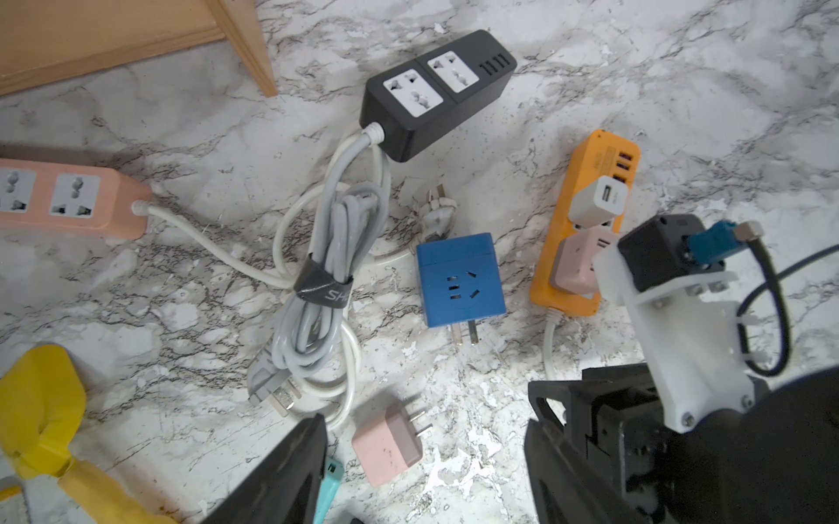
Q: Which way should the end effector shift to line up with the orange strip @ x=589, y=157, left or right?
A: right
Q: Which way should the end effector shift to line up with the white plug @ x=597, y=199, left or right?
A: right
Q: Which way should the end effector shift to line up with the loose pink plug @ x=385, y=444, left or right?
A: left
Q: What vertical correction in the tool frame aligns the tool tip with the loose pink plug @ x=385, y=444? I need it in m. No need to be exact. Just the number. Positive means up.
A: -0.13
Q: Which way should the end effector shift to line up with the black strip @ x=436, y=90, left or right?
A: right
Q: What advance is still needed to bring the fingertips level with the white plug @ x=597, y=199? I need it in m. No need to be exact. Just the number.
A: 0.17
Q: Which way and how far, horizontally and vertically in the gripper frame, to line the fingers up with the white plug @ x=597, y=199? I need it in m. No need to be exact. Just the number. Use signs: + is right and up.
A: [0.14, 0.03]
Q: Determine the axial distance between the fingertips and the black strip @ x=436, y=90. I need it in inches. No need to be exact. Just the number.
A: 8
